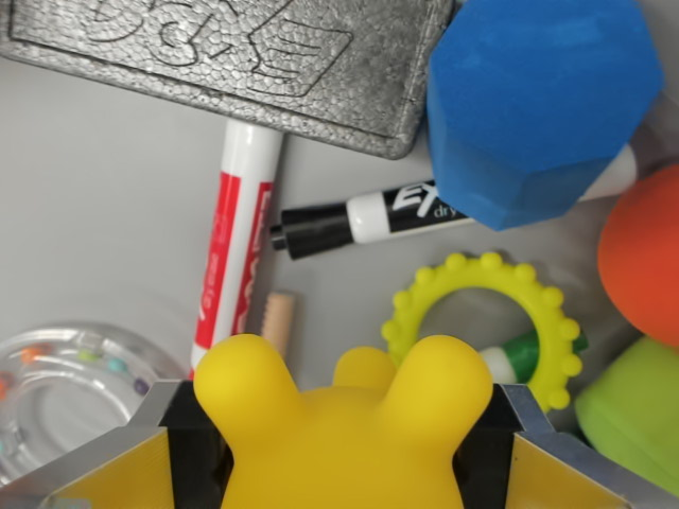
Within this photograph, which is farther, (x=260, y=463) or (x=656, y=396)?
(x=656, y=396)

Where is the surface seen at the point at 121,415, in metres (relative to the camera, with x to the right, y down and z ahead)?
(-0.091, 0.064, 0.218)

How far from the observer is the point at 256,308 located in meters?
0.205

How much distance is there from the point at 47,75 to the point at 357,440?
166 mm

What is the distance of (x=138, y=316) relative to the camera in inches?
8.18

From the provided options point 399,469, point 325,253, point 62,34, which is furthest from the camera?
point 325,253

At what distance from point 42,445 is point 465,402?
0.204m

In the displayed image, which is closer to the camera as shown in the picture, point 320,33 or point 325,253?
point 320,33

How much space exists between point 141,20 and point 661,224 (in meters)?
0.160

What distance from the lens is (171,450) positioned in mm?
93

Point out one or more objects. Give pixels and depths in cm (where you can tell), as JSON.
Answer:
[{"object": "red marker", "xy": [236, 244], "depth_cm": 18.2}, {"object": "grey foam block", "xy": [244, 53], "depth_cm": 15.7}, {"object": "black marker", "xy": [361, 221], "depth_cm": 18.1}, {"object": "clear rattle ring", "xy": [64, 382]}, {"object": "blue foam polygon", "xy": [536, 101], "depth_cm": 12.9}, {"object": "orange ball", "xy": [642, 265], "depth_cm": 16.0}]

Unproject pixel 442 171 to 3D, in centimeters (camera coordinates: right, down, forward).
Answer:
(2.8, -2.4, 15.6)

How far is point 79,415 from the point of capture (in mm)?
219

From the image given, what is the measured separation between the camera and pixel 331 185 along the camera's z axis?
19.2cm

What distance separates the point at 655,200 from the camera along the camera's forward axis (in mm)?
160

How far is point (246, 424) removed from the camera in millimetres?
88

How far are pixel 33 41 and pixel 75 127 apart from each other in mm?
37

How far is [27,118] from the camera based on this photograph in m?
0.186
